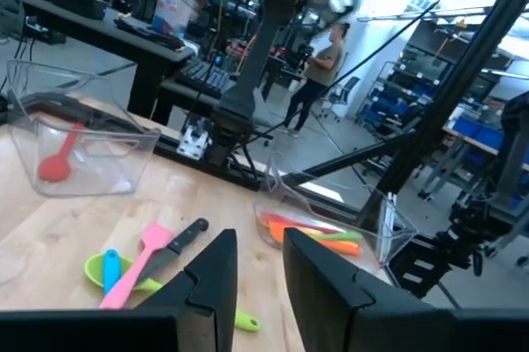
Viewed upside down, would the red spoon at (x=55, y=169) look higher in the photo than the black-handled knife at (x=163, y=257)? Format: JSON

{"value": "no"}

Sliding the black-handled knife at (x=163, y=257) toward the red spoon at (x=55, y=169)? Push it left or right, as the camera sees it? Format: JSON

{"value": "left"}

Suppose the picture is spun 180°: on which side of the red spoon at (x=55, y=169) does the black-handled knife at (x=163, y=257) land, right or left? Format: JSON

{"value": "left"}

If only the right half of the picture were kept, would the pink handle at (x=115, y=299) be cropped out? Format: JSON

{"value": "yes"}

